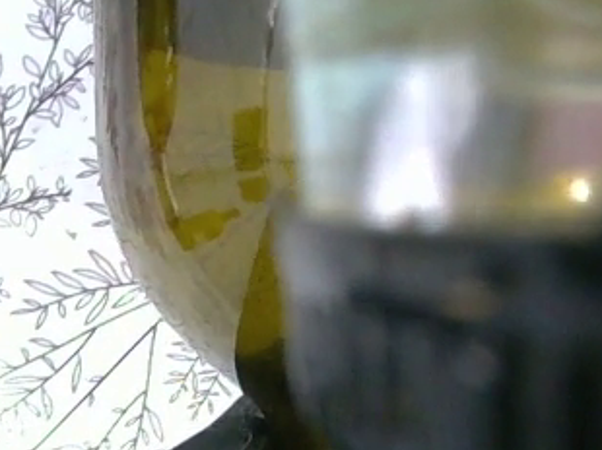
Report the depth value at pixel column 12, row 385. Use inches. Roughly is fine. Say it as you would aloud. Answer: seven inches
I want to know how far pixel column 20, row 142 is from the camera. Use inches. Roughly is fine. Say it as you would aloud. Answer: seven inches
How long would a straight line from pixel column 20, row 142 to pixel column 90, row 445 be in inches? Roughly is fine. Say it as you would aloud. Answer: three inches
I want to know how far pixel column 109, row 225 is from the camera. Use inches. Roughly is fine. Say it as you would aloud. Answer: seven inches
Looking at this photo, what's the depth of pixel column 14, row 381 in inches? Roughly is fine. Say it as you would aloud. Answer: seven inches
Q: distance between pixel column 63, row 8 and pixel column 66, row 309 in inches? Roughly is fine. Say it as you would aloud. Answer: three inches
